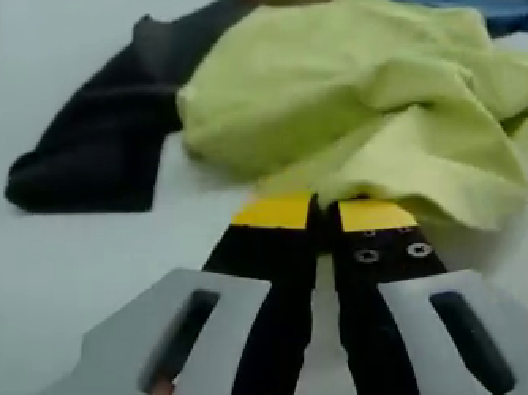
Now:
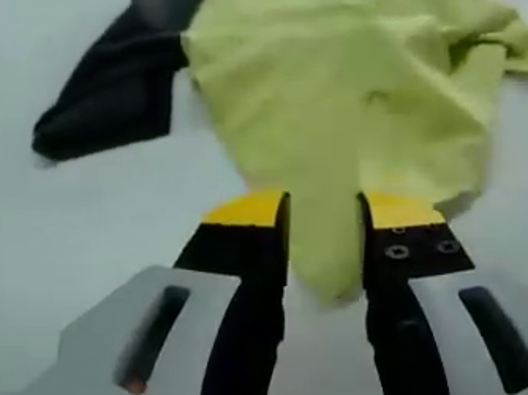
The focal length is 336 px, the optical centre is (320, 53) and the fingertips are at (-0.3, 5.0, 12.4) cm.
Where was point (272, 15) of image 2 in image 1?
[286, 76]
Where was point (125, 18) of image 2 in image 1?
[122, 58]
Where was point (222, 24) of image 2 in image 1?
[226, 81]
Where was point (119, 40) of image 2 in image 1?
[110, 85]
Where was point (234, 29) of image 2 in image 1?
[240, 90]
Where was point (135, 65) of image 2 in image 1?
[123, 118]
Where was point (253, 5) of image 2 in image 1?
[268, 60]
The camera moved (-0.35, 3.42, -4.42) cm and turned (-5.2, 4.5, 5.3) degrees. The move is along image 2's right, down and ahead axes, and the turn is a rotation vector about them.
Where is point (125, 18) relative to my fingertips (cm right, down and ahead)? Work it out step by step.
In image 1: (122, 58)
Lens distortion: large, but it has little effect on this depth
Without the rotation = (122, 58) rotated by (5.2, -4.5, -5.3) degrees = (85, 47)
Parallax in x = 85 - 125 = -40 px
Pixels from centre = 85 - 320 = -235 px
Depth = (focal length × move right - pixels from centre × move ahead) / parallax = (336 × (-0.35) - (-235) × (-4.42)) / (-40) = (-117.6 - 1038.7) / (-40) = -1156.3 / (-40) = 28.9 cm
Right of the camera ≈ -19.1 cm
Down from the camera ≈ -3.4 cm
Offset = (right, down, depth) - fingertips = (-19.1, -3.4, 28.9) - (-0.3, 5.0, 12.4) = (-18.8, -8.4, 16.5) cm
If I closed now, would that point be between the fingertips? no
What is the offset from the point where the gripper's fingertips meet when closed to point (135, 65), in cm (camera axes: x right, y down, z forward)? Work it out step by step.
In image 1: (123, 118)
Lens distortion: too large to triangulate
Depth by eye ≈ 24.9 cm
Right of the camera ≈ -15.4 cm
Down from the camera ≈ 1.0 cm
Offset = (right, down, depth) - fingertips = (-15.4, 1.0, 24.9) - (-0.3, 5.0, 12.4) = (-15.1, -4.0, 12.5) cm
If I closed now, would that point be between the fingertips? no
